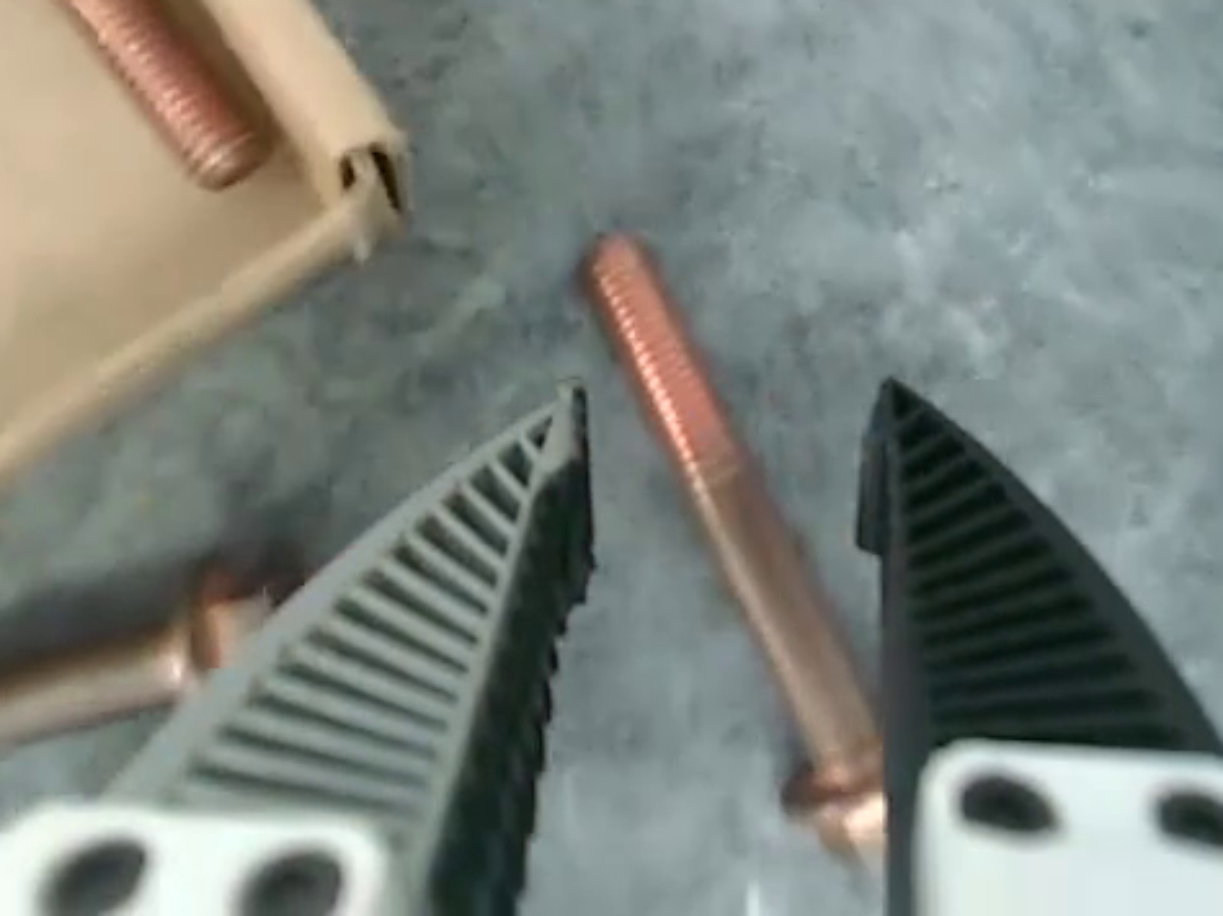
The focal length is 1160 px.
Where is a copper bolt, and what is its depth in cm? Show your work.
Position in the image: (834, 793)
Edge pixels: (625, 234), (863, 845)
Size in the image = sqrt((863 - 625)^2 + (845 - 234)^2) = 656 px
Physical size: about 7.9 cm
Depth = focal length * physical size / size in the image = 1160 * 7.9 / 656 = 14.0 cm
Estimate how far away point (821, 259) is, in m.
0.153
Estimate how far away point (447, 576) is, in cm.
10.0
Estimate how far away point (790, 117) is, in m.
0.154
